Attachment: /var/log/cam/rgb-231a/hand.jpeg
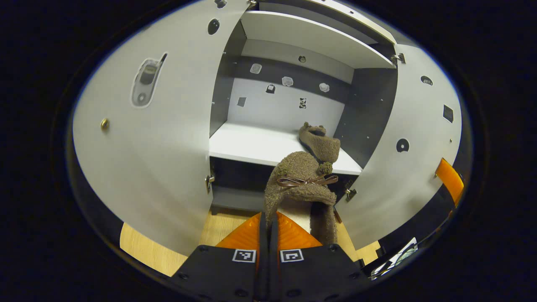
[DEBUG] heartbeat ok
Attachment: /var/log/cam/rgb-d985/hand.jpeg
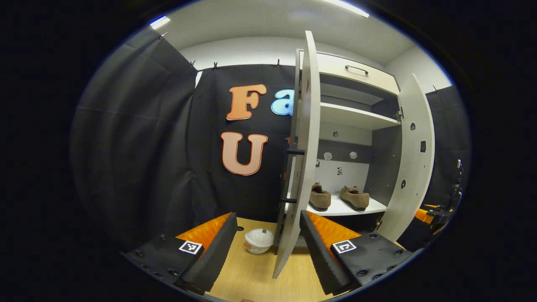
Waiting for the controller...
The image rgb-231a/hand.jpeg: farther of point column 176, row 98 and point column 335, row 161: point column 335, row 161
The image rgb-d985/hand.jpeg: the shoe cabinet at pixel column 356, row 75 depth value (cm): 42
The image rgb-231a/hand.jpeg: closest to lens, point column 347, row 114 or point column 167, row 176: point column 167, row 176
